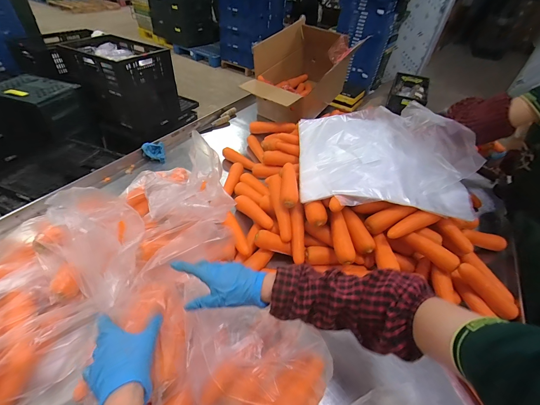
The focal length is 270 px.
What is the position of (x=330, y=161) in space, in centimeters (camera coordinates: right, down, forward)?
(16.1, -10.8, 72.2)

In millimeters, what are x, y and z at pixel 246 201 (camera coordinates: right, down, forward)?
(-67, -2, 760)

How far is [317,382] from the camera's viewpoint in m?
0.453

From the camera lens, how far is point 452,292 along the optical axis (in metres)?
0.608

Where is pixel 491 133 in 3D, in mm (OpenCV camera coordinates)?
(595, -185, 728)

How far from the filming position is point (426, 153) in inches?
26.71

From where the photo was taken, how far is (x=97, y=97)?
1708mm

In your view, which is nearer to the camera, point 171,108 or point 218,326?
point 218,326

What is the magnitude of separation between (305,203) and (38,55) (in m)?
2.633

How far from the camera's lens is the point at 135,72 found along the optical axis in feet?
5.140

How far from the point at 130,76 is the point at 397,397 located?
1828 mm

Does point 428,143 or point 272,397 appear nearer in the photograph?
point 272,397

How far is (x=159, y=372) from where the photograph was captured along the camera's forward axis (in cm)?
38.5

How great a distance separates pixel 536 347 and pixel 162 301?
473mm

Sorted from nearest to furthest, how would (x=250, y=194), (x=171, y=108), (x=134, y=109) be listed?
(x=250, y=194) → (x=134, y=109) → (x=171, y=108)

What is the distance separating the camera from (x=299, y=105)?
1.079m

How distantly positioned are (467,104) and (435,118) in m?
0.173

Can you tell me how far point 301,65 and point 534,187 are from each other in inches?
43.29

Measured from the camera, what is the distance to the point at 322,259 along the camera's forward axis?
63.9 cm

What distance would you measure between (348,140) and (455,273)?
0.423 metres

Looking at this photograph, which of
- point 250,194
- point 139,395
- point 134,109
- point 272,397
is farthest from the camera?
point 134,109

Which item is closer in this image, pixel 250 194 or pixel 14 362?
pixel 14 362

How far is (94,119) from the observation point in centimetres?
179.1
